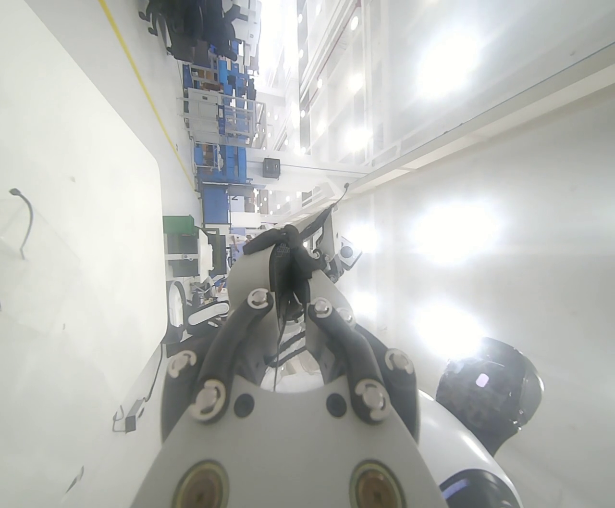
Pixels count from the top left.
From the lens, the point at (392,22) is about twelve feet away.
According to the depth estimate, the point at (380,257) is fifteen feet from the camera.
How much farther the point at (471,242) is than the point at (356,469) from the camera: eight feet.
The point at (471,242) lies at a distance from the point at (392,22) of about thirteen feet.
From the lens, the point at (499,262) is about eight feet away.
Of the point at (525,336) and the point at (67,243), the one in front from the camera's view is the point at (67,243).
